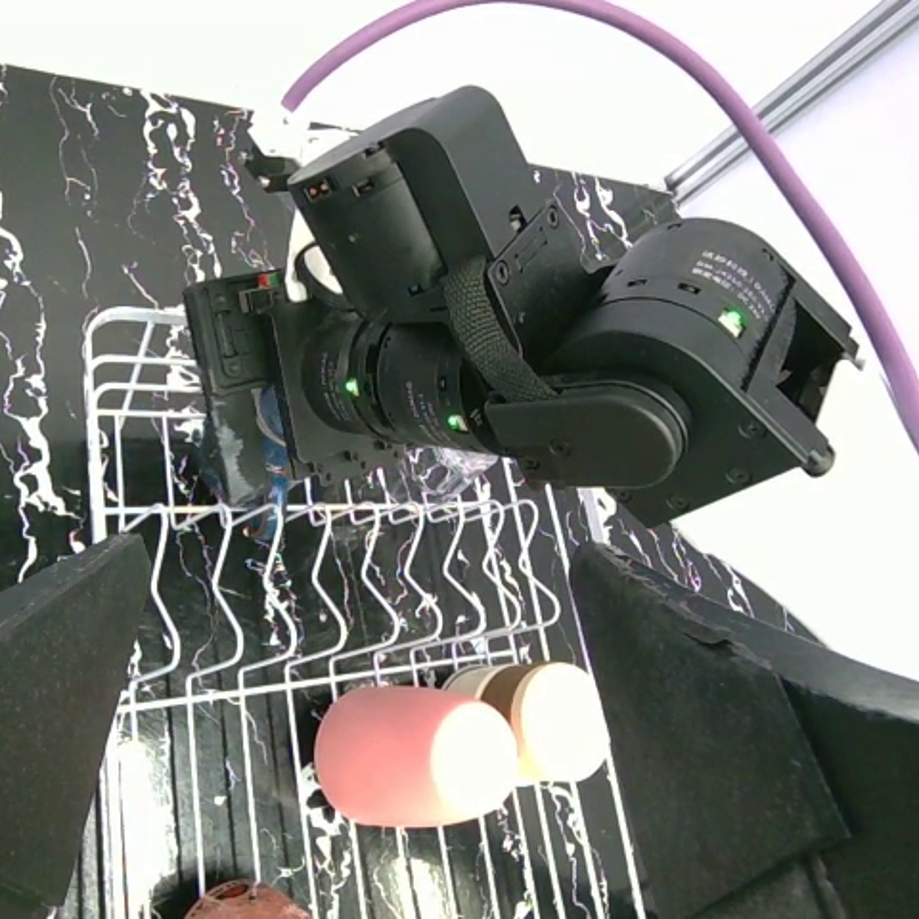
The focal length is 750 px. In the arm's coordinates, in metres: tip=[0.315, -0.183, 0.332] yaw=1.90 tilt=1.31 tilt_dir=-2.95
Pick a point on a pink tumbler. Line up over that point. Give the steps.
Pink tumbler: pixel (414, 757)
Where the gripper would land: (98, 704)
Offset right in the picture ≈ 0.132 m
Offset up in the picture ≈ -0.026 m
Picture right, in the arm's axes = (cos(yaw), sin(yaw)) = (cos(1.90), sin(1.90)) = (-0.323, 0.946)
Picture up, in the arm's axes = (-sin(yaw), cos(yaw)) = (-0.946, -0.323)
Move = offset right × picture right + offset up × picture up = 0.132 × (-0.323, 0.946) + (-0.026) × (-0.946, -0.323) = (-0.018, 0.133) m
Target = tip + move = (0.315, -0.183) + (-0.018, 0.133) = (0.297, -0.050) m
Distance to move = √((-0.018)² + 0.133²) = 0.134 m
Lined up already (within 0.02 m)? 0.134 ≥ 0.02, so no
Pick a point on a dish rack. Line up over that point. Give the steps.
Dish rack: pixel (376, 582)
Where the gripper would land: (98, 704)
Offset right in the picture ≈ 0.172 m
Offset up in the picture ≈ 0.091 m
Picture right, in the arm's axes = (cos(yaw), sin(yaw)) = (cos(1.90), sin(1.90)) = (-0.323, 0.946)
Picture up, in the arm's axes = (-sin(yaw), cos(yaw)) = (-0.946, -0.323)
Move = offset right × picture right + offset up × picture up = 0.172 × (-0.323, 0.946) + 0.091 × (-0.946, -0.323) = (-0.142, 0.133) m
Target = tip + move = (0.315, -0.183) + (-0.142, 0.133) = (0.173, -0.050) m
Distance to move = √((-0.142)² + 0.133²) = 0.195 m
Lined up already (within 0.02 m)? 0.195 ≥ 0.02, so no
